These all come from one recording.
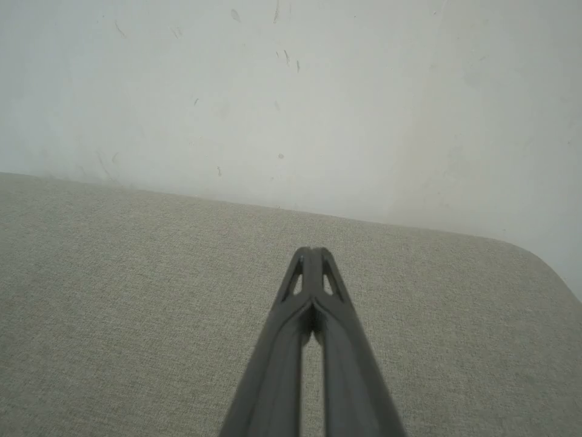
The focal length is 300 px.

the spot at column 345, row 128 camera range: 49.7 centimeters
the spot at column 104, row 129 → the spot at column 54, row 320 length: 44.1 centimeters
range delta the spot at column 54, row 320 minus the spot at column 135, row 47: -21.8 centimeters
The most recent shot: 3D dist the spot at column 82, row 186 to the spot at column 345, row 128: 43.9 centimeters
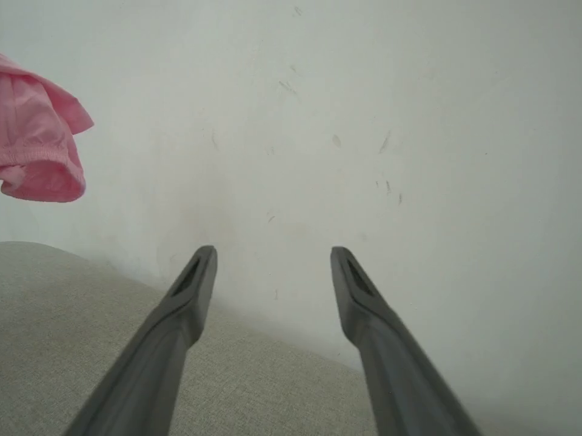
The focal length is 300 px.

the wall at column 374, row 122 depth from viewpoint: 38.1 centimeters
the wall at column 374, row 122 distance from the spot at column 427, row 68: 8.2 centimeters
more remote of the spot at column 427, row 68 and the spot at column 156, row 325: the spot at column 427, row 68
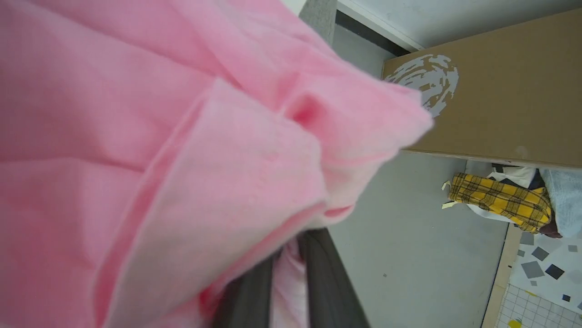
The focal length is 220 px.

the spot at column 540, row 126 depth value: 31.5 centimeters
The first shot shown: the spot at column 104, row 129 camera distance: 59.5 centimeters
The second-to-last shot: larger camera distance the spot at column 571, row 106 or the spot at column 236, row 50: the spot at column 236, row 50
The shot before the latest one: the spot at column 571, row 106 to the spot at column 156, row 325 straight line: 43.3 centimeters
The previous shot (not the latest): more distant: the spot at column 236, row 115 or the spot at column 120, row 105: the spot at column 120, row 105
